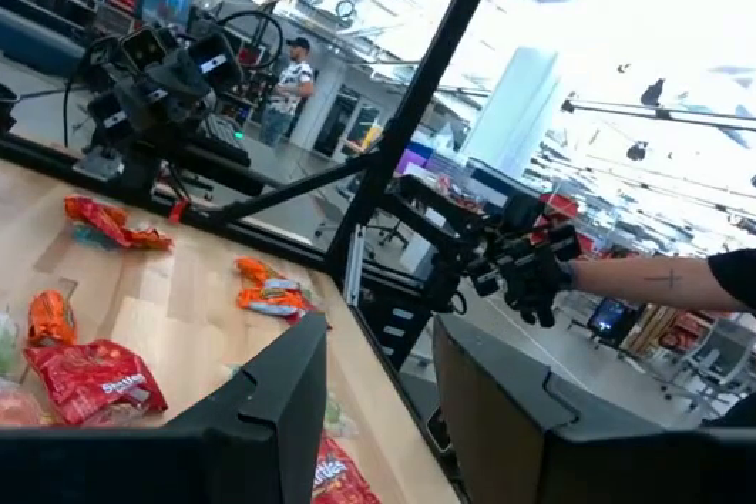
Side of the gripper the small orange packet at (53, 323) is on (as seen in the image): left
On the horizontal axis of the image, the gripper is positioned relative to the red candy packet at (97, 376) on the right.
